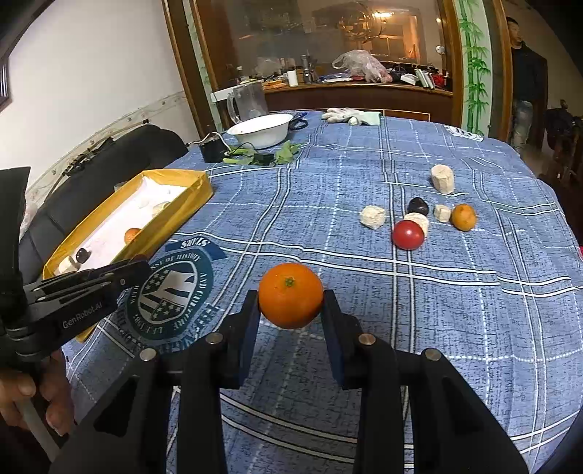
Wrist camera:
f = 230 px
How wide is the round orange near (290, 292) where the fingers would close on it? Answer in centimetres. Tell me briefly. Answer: The width of the round orange near (290, 292) is 3 centimetres.
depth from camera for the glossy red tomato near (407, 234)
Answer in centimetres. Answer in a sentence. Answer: Relative to the camera, the glossy red tomato near (407, 234) sits at a depth of 19 centimetres.
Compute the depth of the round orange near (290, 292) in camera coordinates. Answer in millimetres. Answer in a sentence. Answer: The round orange near (290, 292) appears at a camera distance of 102 millimetres.
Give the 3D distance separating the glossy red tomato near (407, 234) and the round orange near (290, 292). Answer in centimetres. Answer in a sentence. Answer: The straight-line distance between the glossy red tomato near (407, 234) and the round orange near (290, 292) is 14 centimetres.
